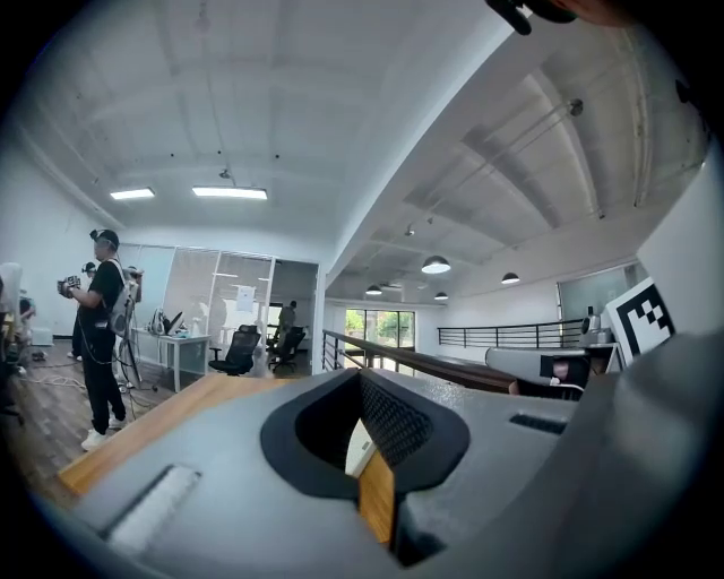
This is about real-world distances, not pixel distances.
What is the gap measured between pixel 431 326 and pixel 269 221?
24.409 ft

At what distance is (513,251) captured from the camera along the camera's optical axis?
4.43 metres

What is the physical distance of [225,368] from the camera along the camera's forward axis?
71.90 inches

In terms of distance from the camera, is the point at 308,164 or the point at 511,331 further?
the point at 511,331

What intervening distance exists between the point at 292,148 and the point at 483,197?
3.71m

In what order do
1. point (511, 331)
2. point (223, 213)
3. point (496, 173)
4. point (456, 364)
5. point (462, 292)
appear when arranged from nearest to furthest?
point (456, 364)
point (496, 173)
point (223, 213)
point (511, 331)
point (462, 292)

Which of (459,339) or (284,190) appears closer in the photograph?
(284,190)

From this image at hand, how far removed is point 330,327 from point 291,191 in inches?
185.95

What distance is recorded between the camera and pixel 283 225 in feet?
10.71

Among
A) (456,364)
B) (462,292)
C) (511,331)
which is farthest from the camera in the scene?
(462,292)

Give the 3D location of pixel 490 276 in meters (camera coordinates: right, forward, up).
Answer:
(4.757, 5.269, 0.317)

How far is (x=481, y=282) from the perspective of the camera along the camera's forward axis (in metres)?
5.60

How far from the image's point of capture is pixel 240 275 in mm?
2801

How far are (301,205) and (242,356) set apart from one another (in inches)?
120.51

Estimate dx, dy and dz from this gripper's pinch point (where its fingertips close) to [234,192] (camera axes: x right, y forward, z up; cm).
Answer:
(-172.6, 177.0, 133.7)

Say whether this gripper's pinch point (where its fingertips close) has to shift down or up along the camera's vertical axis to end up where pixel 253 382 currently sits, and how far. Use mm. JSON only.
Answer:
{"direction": "down", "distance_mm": 522}

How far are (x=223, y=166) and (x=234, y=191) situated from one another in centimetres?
101.4

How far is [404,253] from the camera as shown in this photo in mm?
5330

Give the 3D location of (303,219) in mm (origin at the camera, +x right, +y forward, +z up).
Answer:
(-1183, 3434, 1406)

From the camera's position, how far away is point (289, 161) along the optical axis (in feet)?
7.79

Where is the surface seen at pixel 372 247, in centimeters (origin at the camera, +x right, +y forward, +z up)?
(40.7, 491.7, 112.5)

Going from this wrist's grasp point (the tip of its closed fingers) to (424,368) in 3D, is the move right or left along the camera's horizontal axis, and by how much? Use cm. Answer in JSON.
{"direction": "right", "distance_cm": 29.2}

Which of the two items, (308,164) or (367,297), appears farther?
(367,297)

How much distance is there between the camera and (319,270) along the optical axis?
131.40 inches

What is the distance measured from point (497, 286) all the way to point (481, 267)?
0.97 meters

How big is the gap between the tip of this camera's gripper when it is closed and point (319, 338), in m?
3.20

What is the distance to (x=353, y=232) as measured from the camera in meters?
1.91
